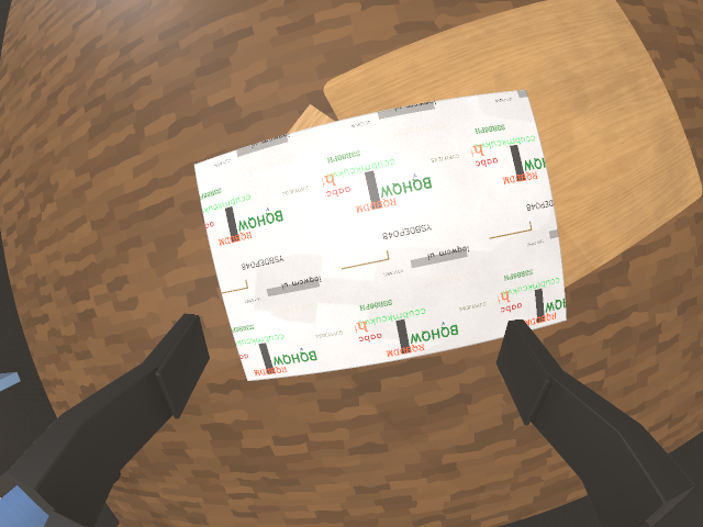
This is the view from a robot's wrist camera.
**Question:** How far apart are the spot at pixel (97,150) and the box @ (385,235) in real space, point to point? No need to be exact.
**Answer:** My estimate is 298 mm.

**Question:** From where this photo was taken, how far away is the box @ (385,235)? No need to be exact.
**Answer:** Somewhere near 145 mm.

**Question:** i need the depth for the spot at pixel (626,288)
No need to be exact.
**Answer:** Estimated at 228 mm.

**Question:** How much distance separates the camera from the spot at pixel (430,13)? No need to be exact.
**Answer:** It's 216 mm away.

**Question:** If I'm looking through this camera, how far away is the spot at pixel (60,317)? No need to be exact.
**Answer:** Approximately 288 mm.

